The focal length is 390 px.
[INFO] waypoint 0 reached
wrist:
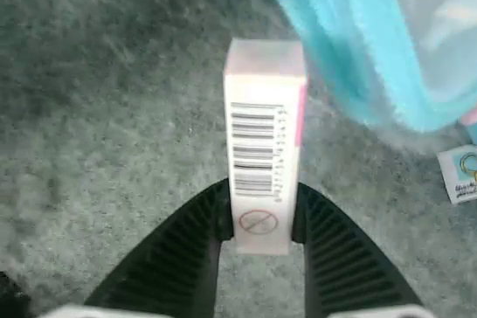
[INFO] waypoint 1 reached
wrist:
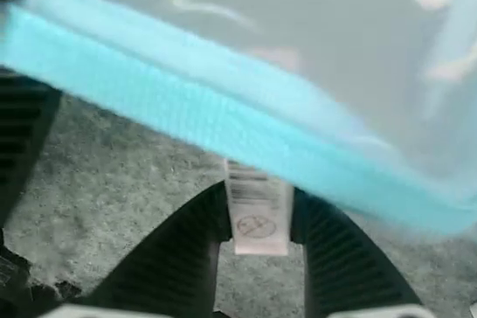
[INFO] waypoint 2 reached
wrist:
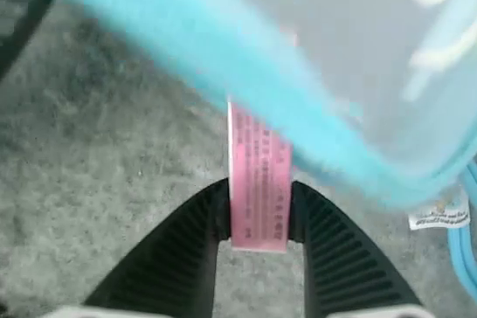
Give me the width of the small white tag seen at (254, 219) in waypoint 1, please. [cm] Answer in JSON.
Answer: {"estimate_cm": 1.8}
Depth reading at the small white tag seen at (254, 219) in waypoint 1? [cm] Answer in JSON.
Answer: {"estimate_cm": 11.4}
